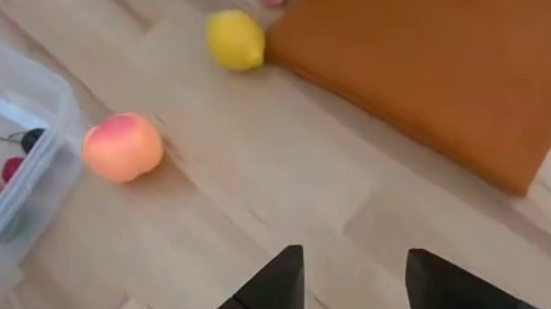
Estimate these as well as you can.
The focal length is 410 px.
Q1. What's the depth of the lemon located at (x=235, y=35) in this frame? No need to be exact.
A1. Estimated at 30 cm.

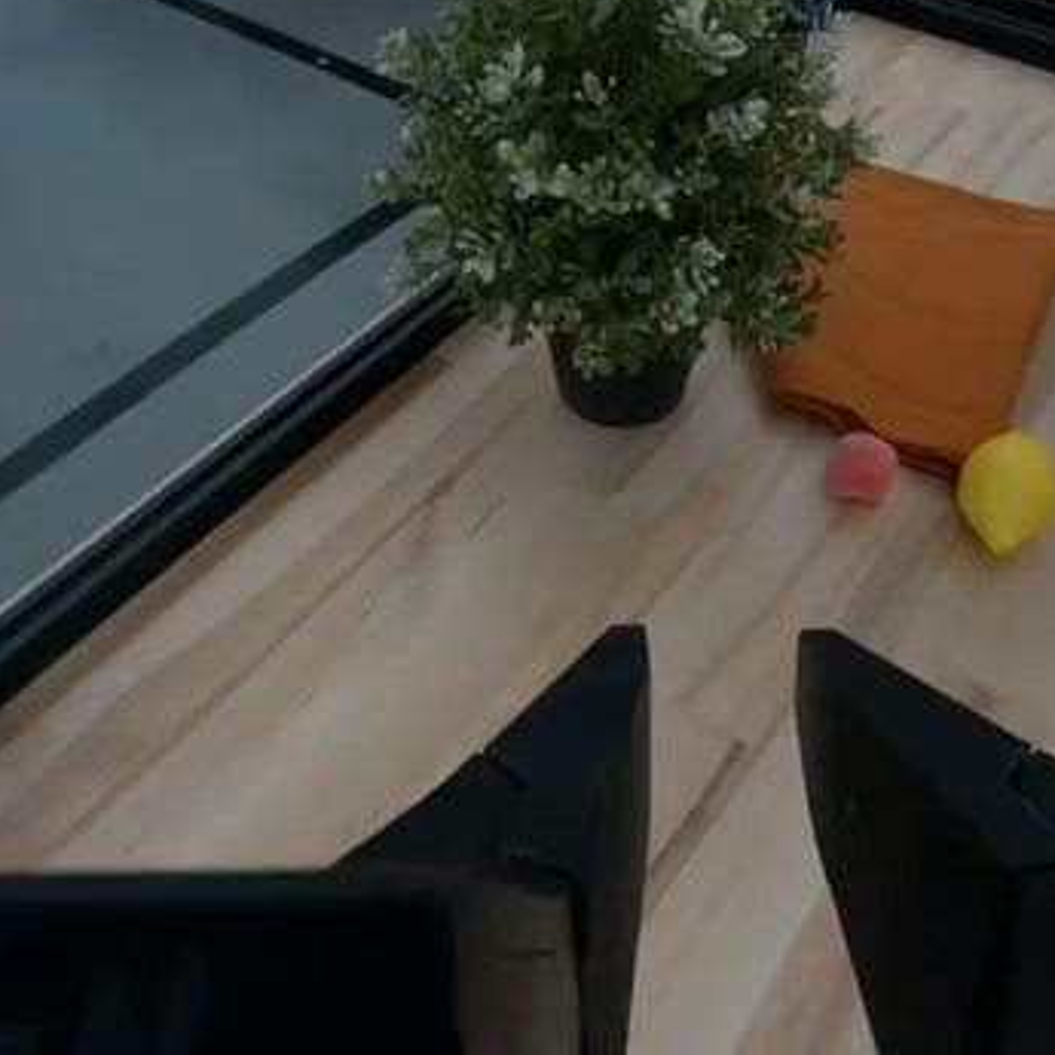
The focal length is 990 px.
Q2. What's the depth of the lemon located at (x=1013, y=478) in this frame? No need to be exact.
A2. Estimated at 42 cm.

